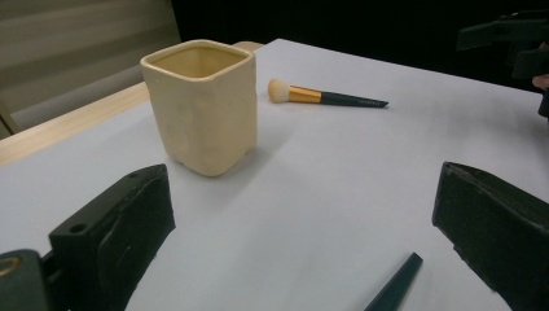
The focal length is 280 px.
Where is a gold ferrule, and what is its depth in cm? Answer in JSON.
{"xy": [302, 95], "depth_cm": 40.3}
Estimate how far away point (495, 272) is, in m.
0.07
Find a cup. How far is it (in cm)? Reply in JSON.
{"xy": [220, 128], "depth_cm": 24.9}
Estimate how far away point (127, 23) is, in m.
1.45
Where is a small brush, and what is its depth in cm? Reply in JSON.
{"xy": [285, 92], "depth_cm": 40.1}
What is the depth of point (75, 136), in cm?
33.6
